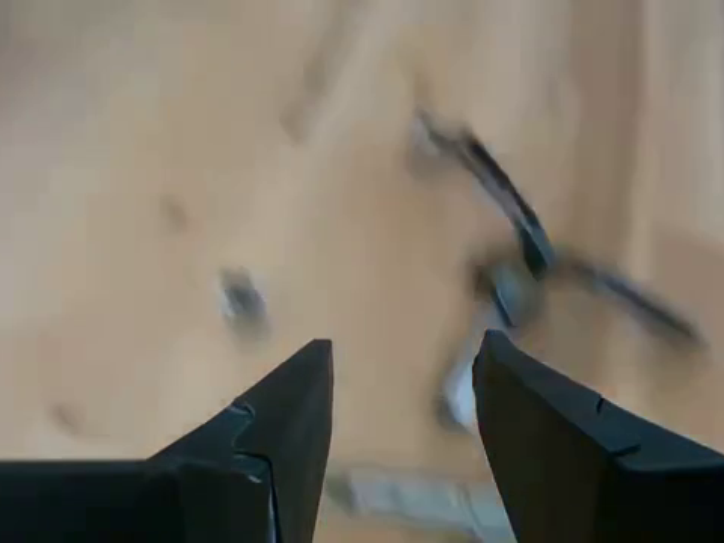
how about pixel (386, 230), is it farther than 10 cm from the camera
yes
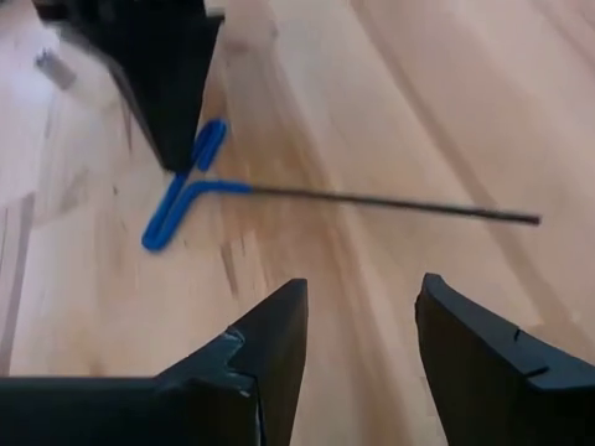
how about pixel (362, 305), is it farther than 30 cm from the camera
no
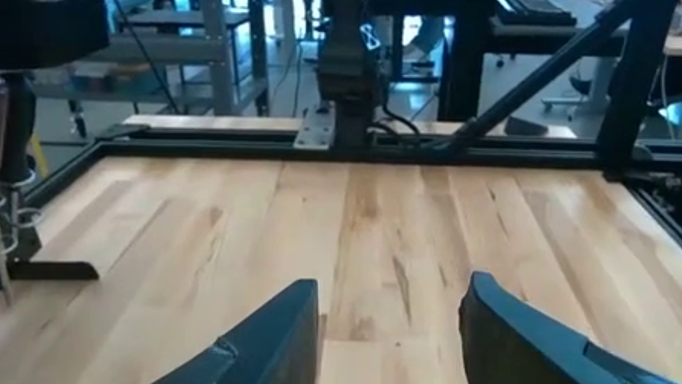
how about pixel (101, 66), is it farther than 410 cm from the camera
no
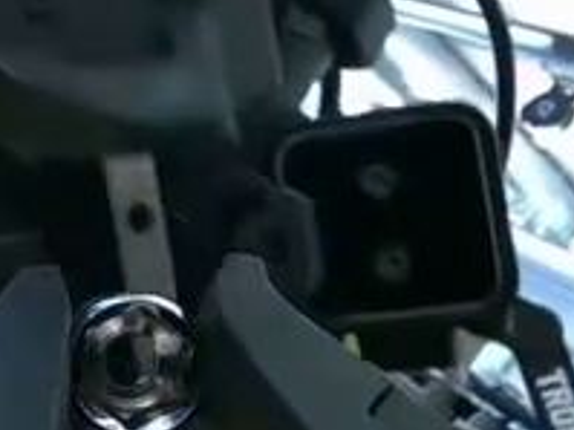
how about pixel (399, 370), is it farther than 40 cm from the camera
no
